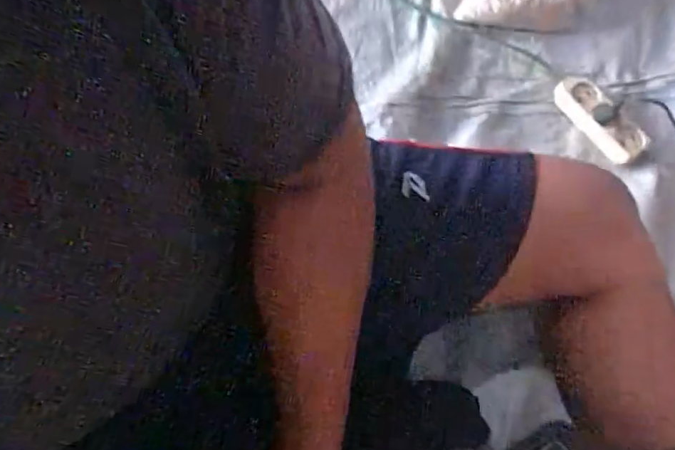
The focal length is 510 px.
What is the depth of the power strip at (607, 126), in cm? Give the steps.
Endpoints: (560, 80), (638, 158)
Real size ≈ 14.6 cm
Size in pixels = √((638 - 560)² + (158 - 80)²) = 110 px
Distance from the camera = focal length · real size / size in pixels = 510 · 14.6 / 110 = 67.7 cm
